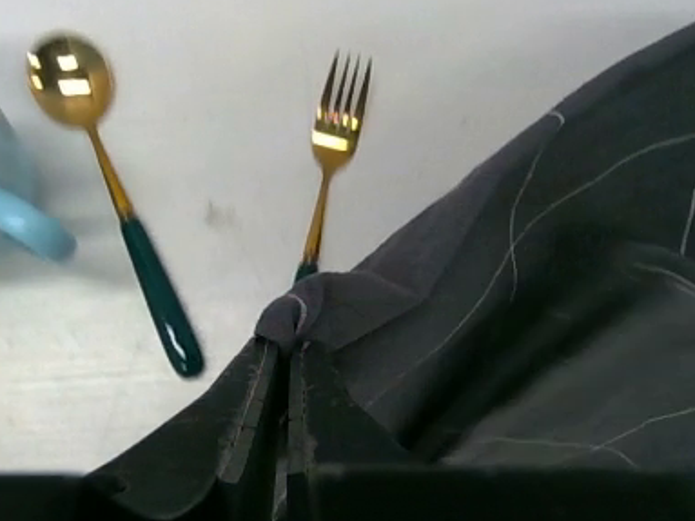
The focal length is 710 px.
Question: what is distance of the spot at column 253, row 77 to the camera
Answer: 37 cm.

Question: Check which of the spot at column 282, row 354 and the spot at column 189, row 15 is farther from the camera.
Answer: The spot at column 189, row 15.

Question: In this picture, how far from the camera is the spot at column 610, row 520?
Answer: 3 cm.

Question: distance from camera to the spot at column 149, row 35?
Answer: 37 cm.

Question: Camera-to-spot at column 95, row 146 range?
Answer: 35 cm.

Question: For this image, determine the depth of the spot at column 278, row 75.
Answer: 38 cm.

Question: How distant is the spot at column 149, row 35 from the spot at column 610, row 520?
Answer: 38 cm.

Question: How far apart, point to point, are the spot at column 282, row 354 and the spot at column 95, row 146?
Answer: 26 cm.

